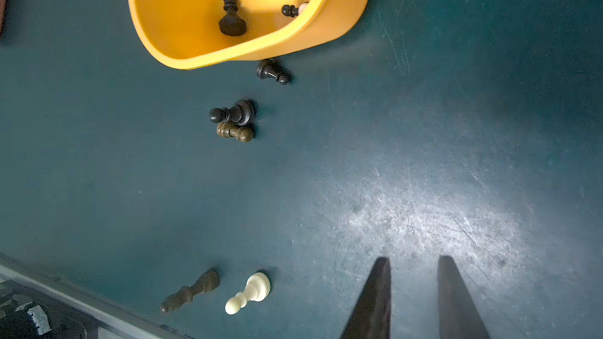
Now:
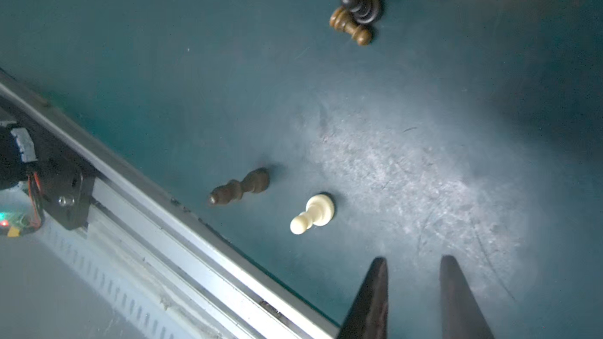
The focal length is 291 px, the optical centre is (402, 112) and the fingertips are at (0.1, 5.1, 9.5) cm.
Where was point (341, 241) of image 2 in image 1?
[282, 307]
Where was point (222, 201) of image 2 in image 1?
[172, 308]
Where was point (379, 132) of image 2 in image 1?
[280, 204]
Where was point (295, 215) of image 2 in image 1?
[231, 299]
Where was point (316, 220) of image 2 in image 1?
[251, 297]
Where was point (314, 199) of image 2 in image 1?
[250, 279]
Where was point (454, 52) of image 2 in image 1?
[310, 120]
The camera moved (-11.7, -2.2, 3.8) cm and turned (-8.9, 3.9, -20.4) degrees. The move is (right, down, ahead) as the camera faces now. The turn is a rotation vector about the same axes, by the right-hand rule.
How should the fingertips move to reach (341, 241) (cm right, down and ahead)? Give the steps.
Match in image 1: (282, 307)
Lens distortion: small
With the camera's turn undone = (282, 307) rotated by (8.9, -3.9, 20.4) degrees = (217, 200)
Parallax in x = 217 - 341 = -124 px
Pixels from centre = 217 - 402 = -185 px
Depth = (focal length × move right - pixels from centre × move ahead) / parallax = (291 × (-11.7) - (-185) × 3.8) / (-124) = (-3404.7 - (-703)) / (-124) = -2701.7 / (-124) = 21.8 cm
Right of the camera ≈ -4.6 cm
Down from the camera ≈ 9.0 cm
From the fingertips = (right, down, depth) - fingertips = (-4.6, 9.0, 21.8) - (0.1, 5.1, 9.5) = (-4.7, 3.9, 12.3) cm
Between the fingers? no
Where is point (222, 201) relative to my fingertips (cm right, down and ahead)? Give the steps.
Match in image 1: (172, 308)
Lens distortion: small
With the camera's turn undone = (172, 308) rotated by (8.9, -3.9, 20.4) degrees = (108, 167)
Parallax in x = 108 - 222 = -114 px
Pixels from centre = 108 - 402 = -294 px
Depth = (focal length × move right - pixels from centre × move ahead) / parallax = (291 × (-11.7) - (-294) × 3.8) / (-114) = (-3404.7 - (-1117.2)) / (-114) = -2287.5 / (-114) = 20.1 cm
Right of the camera ≈ -12.6 cm
Down from the camera ≈ 5.7 cm
From the fingertips = (right, down, depth) - fingertips = (-12.6, 5.7, 20.1) - (0.1, 5.1, 9.5) = (-12.7, 0.6, 10.6) cm
Between the fingers? no
